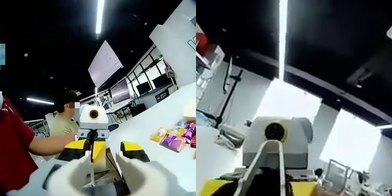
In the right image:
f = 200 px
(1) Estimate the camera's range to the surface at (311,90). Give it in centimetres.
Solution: The depth is 561.4 centimetres.
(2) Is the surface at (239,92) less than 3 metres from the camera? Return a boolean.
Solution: false
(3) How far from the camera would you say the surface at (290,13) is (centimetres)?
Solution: About 315.6 centimetres from the camera.
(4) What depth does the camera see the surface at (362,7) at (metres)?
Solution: It's about 2.390 metres away.
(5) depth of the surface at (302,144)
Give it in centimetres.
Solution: 22.3 centimetres.
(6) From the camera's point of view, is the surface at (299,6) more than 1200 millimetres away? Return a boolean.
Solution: true
